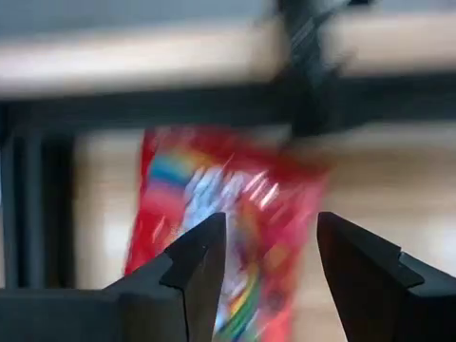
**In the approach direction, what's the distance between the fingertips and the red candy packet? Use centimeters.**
2.6

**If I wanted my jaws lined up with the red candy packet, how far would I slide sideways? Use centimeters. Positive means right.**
-2.7

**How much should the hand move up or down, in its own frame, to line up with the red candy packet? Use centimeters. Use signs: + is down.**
-1.1

